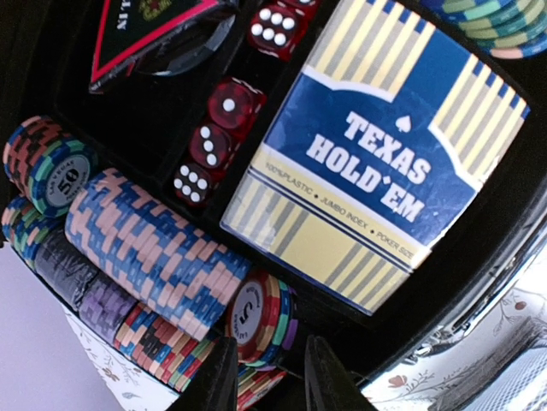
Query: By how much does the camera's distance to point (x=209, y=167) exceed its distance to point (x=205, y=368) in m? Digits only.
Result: 0.030
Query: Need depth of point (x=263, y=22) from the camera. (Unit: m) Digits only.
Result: 0.081
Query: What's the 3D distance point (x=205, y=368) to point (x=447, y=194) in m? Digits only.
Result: 0.086
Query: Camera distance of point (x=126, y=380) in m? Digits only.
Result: 0.199
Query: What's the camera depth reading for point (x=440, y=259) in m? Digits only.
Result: 0.084
